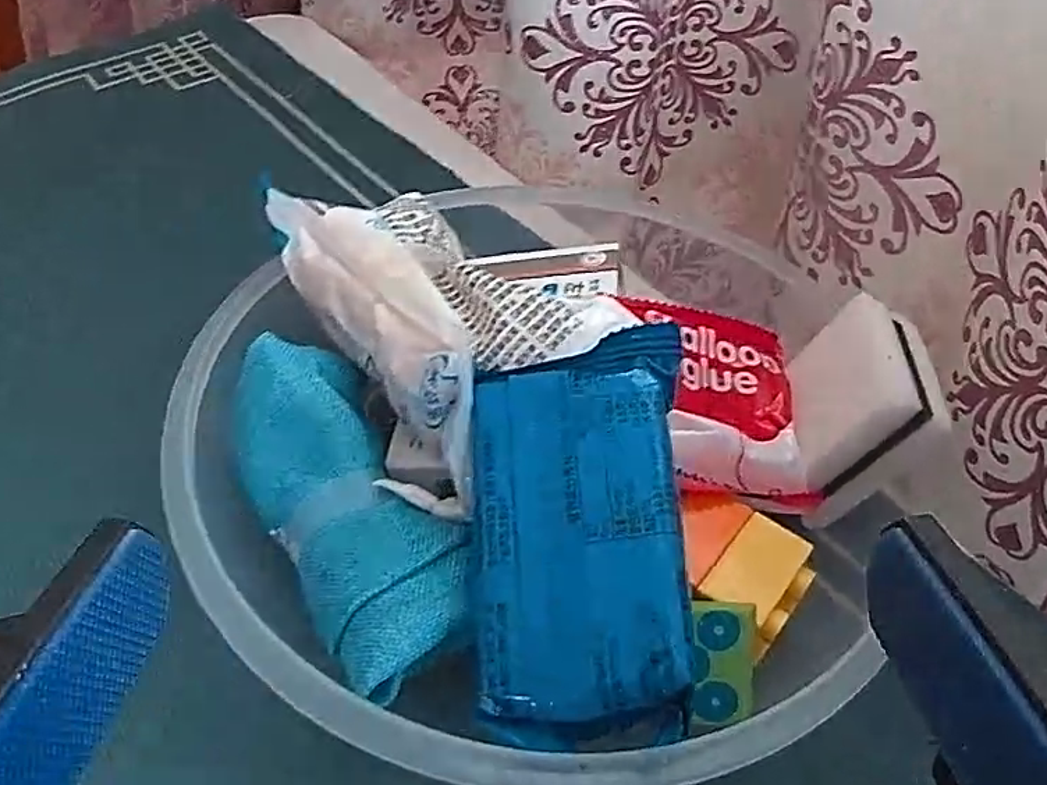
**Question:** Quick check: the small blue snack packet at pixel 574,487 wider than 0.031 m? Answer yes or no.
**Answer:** Yes

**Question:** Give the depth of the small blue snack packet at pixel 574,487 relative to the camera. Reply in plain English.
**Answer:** The camera is 0.183 m from the small blue snack packet at pixel 574,487.

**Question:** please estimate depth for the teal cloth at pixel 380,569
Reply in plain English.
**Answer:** Looks like 0.187 m.

